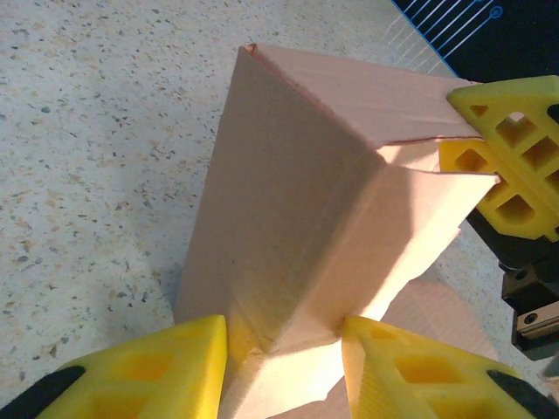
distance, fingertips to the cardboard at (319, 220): 1.7 inches
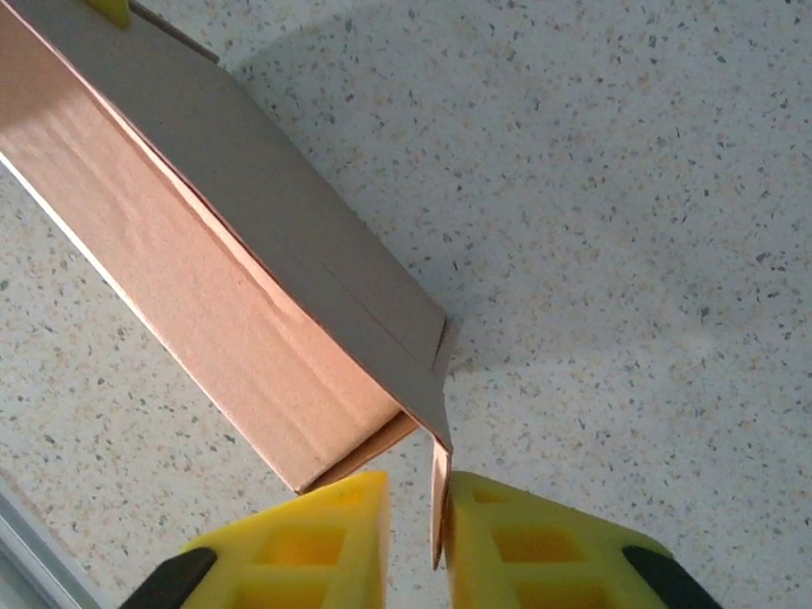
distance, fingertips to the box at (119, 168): 3.7 inches
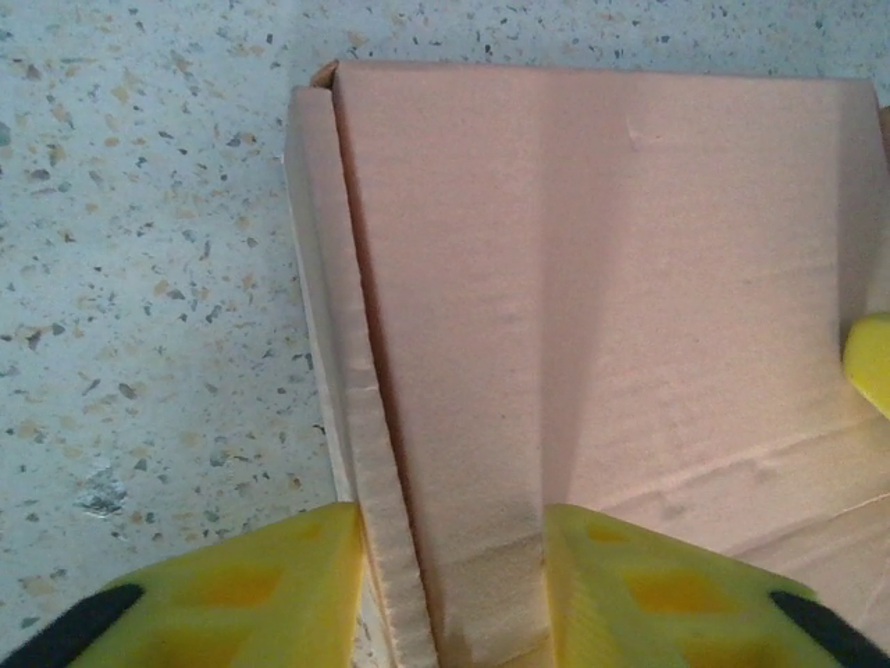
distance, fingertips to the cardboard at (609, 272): 2.2 inches
